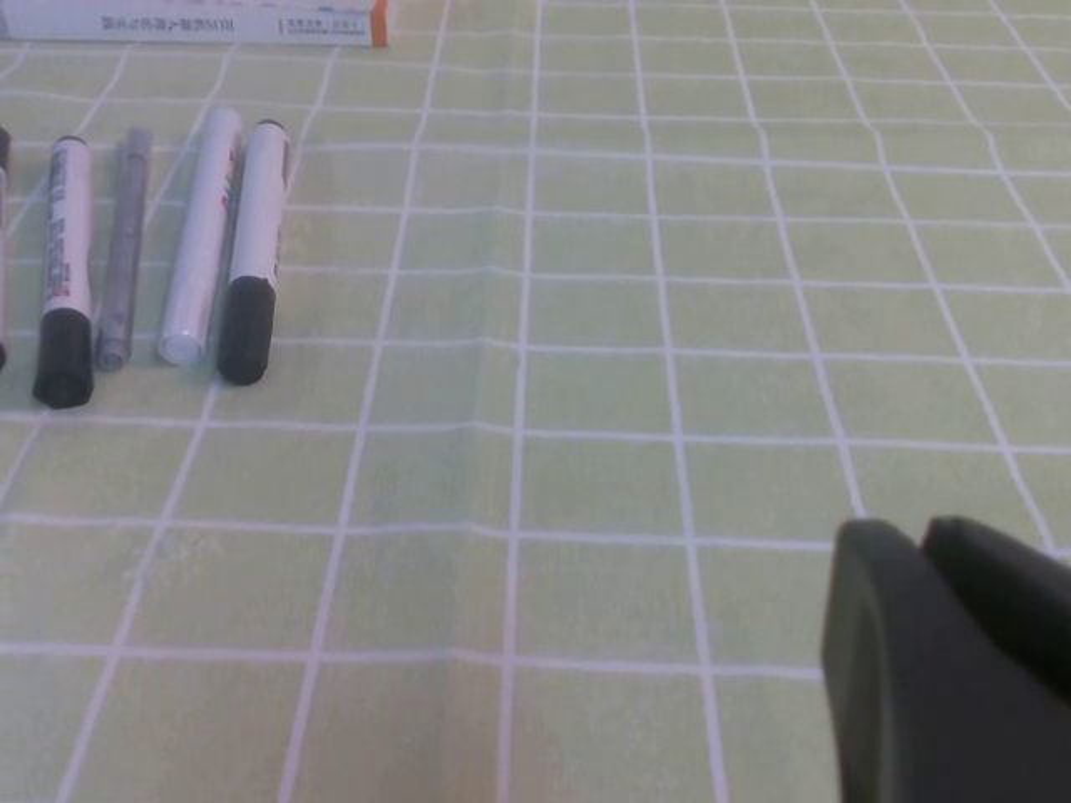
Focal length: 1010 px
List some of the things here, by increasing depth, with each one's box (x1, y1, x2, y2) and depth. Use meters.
1. white marker: [33, 137, 94, 408]; 0.301 m
2. white marker: [218, 120, 290, 385]; 0.314 m
3. gray pen: [95, 127, 152, 371]; 0.314 m
4. white marker: [157, 109, 241, 365]; 0.336 m

